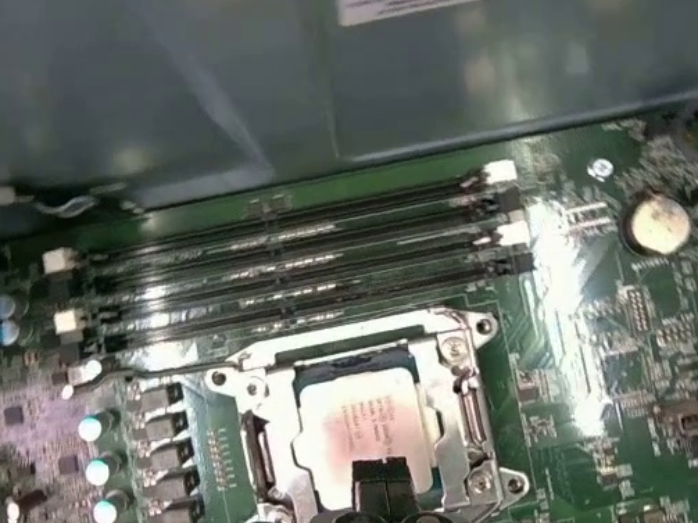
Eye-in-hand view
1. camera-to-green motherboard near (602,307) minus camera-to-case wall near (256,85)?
Seen from the camera, the green motherboard near (602,307) lies further off than the case wall near (256,85) by about 7.9 centimetres.
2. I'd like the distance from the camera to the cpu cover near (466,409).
The cpu cover near (466,409) is at a depth of 18.5 centimetres.
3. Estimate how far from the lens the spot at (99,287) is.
The camera sees the spot at (99,287) at a depth of 19.0 centimetres.
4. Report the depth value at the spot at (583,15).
The depth of the spot at (583,15) is 11.0 centimetres.
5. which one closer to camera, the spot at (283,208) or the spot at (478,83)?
Of the spot at (283,208) and the spot at (478,83), the lower depth value goes to the spot at (478,83).
